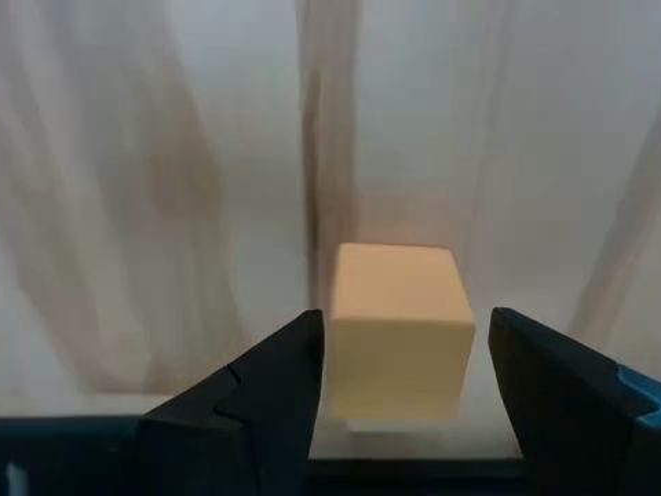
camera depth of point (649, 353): 130 mm
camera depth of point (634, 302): 121 mm
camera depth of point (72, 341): 137 mm
